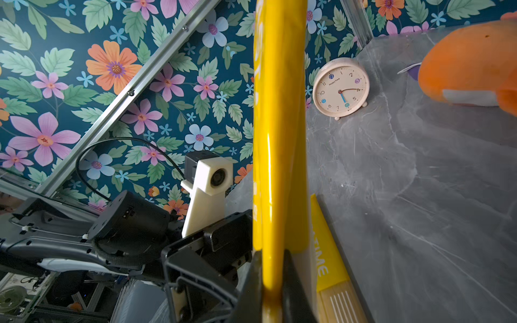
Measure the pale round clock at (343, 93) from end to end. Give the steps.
Physical size ≈ 13.2 cm
Edge pixels: (327, 63), (353, 112)
Size in the image = √((353 − 327)² + (112 − 63)²) = 55 px
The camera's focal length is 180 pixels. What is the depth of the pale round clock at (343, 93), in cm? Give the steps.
Depth = focal length × physical size / size in the image = 180 × 13.2 / 55 = 43.2 cm
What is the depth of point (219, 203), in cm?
20.8
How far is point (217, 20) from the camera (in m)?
0.50
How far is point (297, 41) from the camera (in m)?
0.07
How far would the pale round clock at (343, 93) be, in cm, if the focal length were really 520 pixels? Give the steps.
Depth = focal length × physical size / size in the image = 520 × 13.2 / 55 = 124.8 cm
